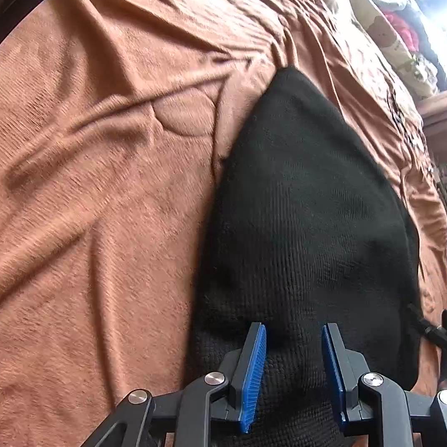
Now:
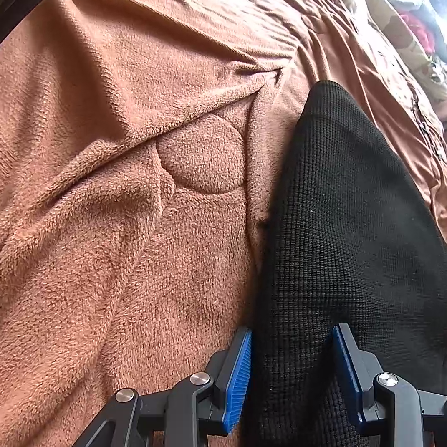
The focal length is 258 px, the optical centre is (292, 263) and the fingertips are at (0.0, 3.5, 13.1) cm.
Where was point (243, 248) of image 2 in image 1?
[208, 174]
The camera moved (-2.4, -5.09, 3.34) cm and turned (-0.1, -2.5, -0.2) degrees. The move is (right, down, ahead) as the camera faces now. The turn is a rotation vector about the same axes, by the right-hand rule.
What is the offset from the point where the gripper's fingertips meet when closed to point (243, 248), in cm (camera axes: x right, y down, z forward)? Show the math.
Match in image 1: (208, 174)
Lens distortion: too large to triangulate
Depth: about 12.2 cm
Right of the camera = (x - centre x) * depth / focal length = (243 - 292) * 12.2 / 258 = -2.3 cm
Down from the camera = (y - centre y) * depth / focal length = (248 - 263) * 12.2 / 258 = -0.7 cm
From the fingertips = (right, down, depth) - fingertips = (-2.3, -0.7, 12.2) - (0.0, 3.5, 13.1) = (-2.3, -4.2, -0.9) cm
Between the fingers? no
